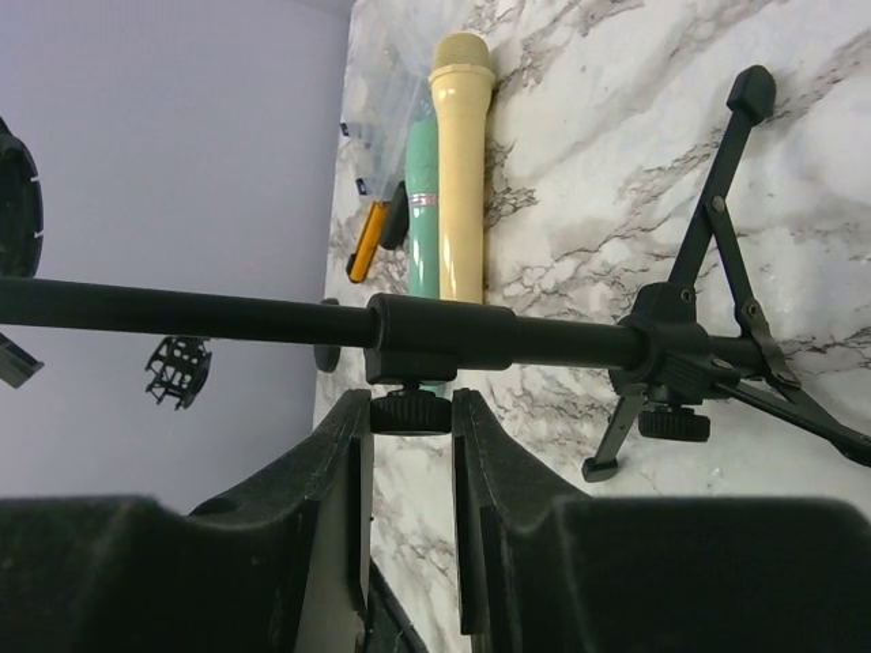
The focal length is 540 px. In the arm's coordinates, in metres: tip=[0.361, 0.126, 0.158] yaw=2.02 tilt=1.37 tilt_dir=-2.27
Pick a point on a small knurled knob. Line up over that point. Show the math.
Small knurled knob: at (411, 410)
Spot straight below the gripper: (648, 408)
Error right in the image ~ 0.013 m, ignoring height (the point only appears left of the landing spot because of the viewpoint)
Error up in the image ~ -0.004 m
Image right, in the arm's axes = (cos(yaw), sin(yaw)) = (cos(2.02), sin(2.02)) = (-0.434, 0.901)
Image up, in the arm's axes = (-sin(yaw), cos(yaw)) = (-0.901, -0.434)
Move = error right * image right + error up * image up = 0.013 * (-0.434, 0.901) + (-0.004) * (-0.901, -0.434) = (-0.002, 0.013) m
New position = tip + move = (0.361, 0.126) + (-0.002, 0.013) = (0.359, 0.139) m
Distance to move = sqrt((-0.002)**2 + 0.013**2) = 0.013 m
Already lined up (within 0.02 m)? 0.013 < 0.02, so yes
